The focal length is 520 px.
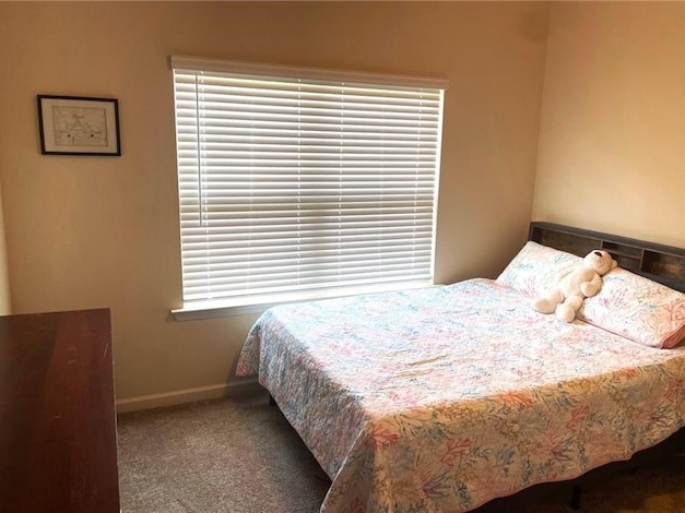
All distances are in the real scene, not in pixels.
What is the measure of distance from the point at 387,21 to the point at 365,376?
2.12 metres

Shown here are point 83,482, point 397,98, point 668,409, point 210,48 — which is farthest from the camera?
point 397,98

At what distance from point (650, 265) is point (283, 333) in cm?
205

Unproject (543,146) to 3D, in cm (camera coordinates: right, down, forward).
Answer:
(141, -77, 365)

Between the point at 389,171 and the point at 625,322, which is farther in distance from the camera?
the point at 389,171

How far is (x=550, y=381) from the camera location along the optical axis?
6.76ft

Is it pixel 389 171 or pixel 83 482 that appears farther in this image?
pixel 389 171

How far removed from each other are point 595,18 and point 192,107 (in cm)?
248

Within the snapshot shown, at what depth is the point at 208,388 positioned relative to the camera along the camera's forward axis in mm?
3073

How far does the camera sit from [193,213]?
114 inches

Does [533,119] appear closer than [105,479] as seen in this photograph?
No

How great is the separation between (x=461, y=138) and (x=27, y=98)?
2.47 m

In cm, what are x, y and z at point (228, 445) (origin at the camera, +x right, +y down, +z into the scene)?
(-57, 96, 262)

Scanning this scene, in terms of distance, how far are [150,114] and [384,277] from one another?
5.69 feet

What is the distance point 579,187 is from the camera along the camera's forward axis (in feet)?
11.1

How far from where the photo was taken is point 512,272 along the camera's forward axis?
3.38m

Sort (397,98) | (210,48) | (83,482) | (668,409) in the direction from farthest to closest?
(397,98) → (210,48) → (668,409) → (83,482)

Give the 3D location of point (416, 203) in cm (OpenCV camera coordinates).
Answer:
(49, -35, 346)

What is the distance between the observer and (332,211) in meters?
3.21

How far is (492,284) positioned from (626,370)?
1293 mm

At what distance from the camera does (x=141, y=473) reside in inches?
94.3

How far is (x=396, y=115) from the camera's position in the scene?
3269 millimetres

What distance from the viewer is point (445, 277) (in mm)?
3615
